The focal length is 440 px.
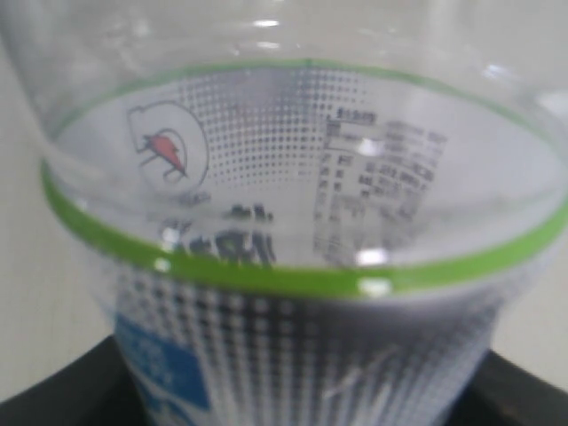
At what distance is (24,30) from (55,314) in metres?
0.190

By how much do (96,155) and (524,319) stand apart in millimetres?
222

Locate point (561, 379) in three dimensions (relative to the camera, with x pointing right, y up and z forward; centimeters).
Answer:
(11.5, -7.7, 18.2)

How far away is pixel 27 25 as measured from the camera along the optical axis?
274mm

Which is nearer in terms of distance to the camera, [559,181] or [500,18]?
[559,181]

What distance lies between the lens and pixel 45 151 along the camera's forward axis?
22.6cm

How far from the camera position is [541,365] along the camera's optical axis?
0.185 m

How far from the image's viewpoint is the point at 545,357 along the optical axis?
18.7 cm

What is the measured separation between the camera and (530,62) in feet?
0.989

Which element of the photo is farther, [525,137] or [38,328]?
[525,137]

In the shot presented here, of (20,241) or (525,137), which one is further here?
(525,137)

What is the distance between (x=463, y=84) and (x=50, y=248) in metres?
0.257

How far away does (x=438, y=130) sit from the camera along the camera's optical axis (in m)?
0.265

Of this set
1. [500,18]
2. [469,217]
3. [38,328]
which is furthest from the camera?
[500,18]

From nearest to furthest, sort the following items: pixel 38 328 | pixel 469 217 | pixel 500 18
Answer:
pixel 38 328 → pixel 469 217 → pixel 500 18

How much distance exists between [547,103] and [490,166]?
0.071 metres

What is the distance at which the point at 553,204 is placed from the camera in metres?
0.238

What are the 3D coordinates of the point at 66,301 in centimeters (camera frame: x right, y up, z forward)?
(-8.8, -4.4, 18.0)

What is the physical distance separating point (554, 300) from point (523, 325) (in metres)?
0.023

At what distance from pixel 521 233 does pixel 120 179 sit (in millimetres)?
209

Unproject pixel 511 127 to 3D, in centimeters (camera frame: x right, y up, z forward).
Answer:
(13.9, 4.1, 26.8)

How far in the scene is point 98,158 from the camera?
232mm

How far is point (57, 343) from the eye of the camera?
0.170 m
